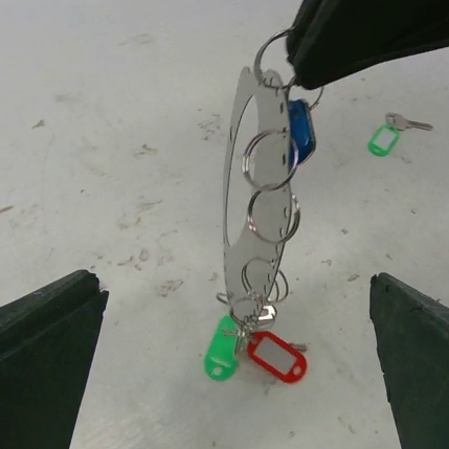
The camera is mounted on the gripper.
end effector approach offset of the green tag seen at column 222, row 363 - 40 millimeters
the red tag seen at column 274, row 354 depth along approach from the gripper tips - 49 millimeters
camera depth of the blue-tagged key seen at column 298, row 108 - 170 millimeters
sideways move to the red tag seen at column 274, row 354 - right by 22 millimeters
